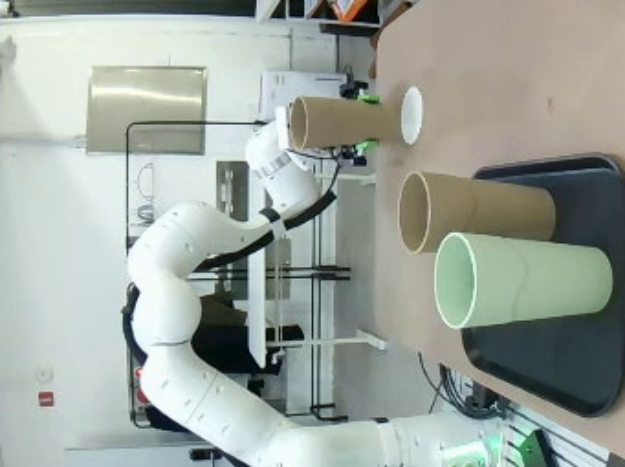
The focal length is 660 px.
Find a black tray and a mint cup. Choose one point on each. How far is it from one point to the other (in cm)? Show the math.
Black tray: pixel (569, 361), depth: about 68.0 cm
Mint cup: pixel (492, 279), depth: about 55.0 cm
Difference in the image plane: about 14.1 cm
Depth difference = 68.0 - 55.0 = 13.0 cm
Straight-line distance = sqrt(difference in the image plane^2 + depth difference^2) = sqrt(14.1^2 + 13.0^2) = 19.2 cm
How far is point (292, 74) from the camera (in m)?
4.184
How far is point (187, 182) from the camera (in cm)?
422.4
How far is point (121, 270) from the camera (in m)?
4.273
